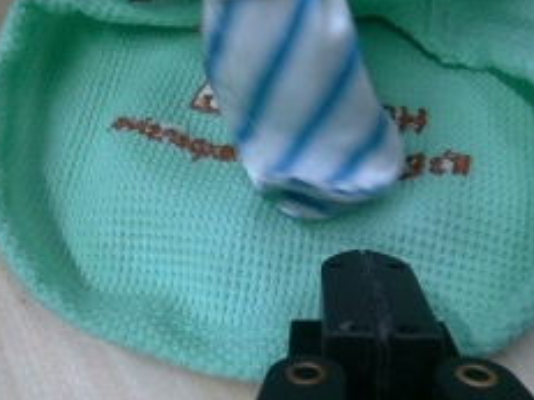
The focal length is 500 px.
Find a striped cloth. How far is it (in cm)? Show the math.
Position in the image: (313, 132)
Opposite edges: (224, 114), (361, 59)
Size in pixels = √((361 − 224)² + (114 − 59)²) = 148 px
True size ≈ 3.4 cm
Depth = focal length × true size / size in pixels = 500 × 3.4 / 148 = 11.5 cm
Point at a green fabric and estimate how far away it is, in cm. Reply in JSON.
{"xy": [139, 236], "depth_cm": 13.0}
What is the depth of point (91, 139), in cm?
14.6
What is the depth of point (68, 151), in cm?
14.5
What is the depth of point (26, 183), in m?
0.139
